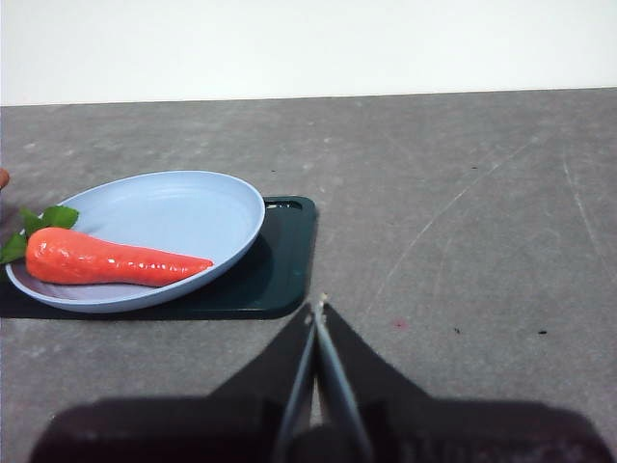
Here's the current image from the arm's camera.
Distance of point x=263, y=338 from the lens? Roughly is fine. Answer: It's about 285 millimetres away.
If I'm looking through this camera, how far away is the orange-red carrot located at x=111, y=267? Roughly is fine. Answer: Roughly 307 millimetres.
What's the distance from my viewpoint to the light blue plate located at x=184, y=206? Roughly is fine. Answer: The camera is 415 millimetres from the light blue plate located at x=184, y=206.
Does the dark tray located at x=281, y=261 fall at a range of less than 210 millimetres from the camera? Answer: no
Given 600 millimetres, is point x=362, y=272 nearer the camera than that? Answer: yes
Depth estimate for point x=193, y=113, please. Roughly is fine. Answer: 696 millimetres or so.
Compute the depth of point x=538, y=84 in camera coordinates. Roughly is fine. Answer: Its depth is about 689 millimetres.
